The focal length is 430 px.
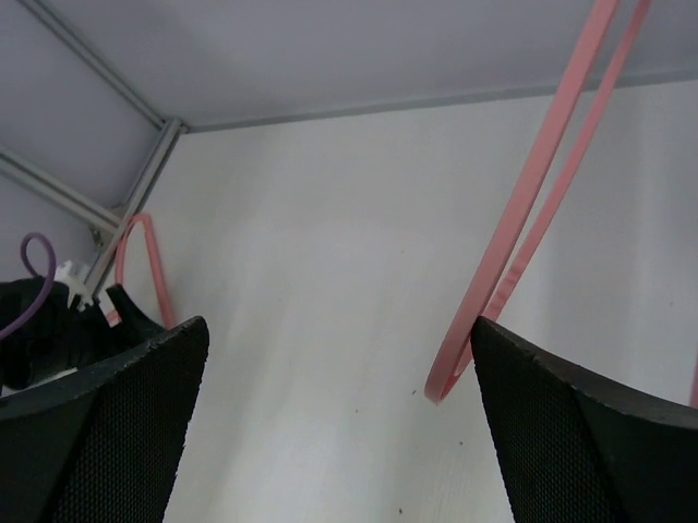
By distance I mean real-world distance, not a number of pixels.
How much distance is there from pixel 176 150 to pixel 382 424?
30.66 inches

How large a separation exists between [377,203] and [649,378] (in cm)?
40.9

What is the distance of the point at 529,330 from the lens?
485 mm

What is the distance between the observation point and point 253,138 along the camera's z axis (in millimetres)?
869

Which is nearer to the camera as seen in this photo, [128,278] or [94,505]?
[94,505]

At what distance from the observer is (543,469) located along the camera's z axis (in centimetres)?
9.5

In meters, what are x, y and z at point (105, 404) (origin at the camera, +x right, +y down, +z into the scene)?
(-0.049, 0.028, 0.084)

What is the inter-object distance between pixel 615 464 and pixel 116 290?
63.5 cm

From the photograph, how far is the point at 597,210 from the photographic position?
0.517 metres

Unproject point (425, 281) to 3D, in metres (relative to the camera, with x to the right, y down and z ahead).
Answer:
(0.102, 0.022, 0.568)

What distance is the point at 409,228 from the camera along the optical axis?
617 millimetres

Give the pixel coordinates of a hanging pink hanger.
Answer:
[503,240]

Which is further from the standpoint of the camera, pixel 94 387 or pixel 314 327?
pixel 314 327

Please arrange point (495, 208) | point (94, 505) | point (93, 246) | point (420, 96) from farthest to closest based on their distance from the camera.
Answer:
point (93, 246), point (420, 96), point (495, 208), point (94, 505)

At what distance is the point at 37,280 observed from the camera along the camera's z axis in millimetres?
475

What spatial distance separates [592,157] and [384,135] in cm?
31.8

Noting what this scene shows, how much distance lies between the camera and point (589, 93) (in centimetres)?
59.6

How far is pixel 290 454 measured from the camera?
1.757ft
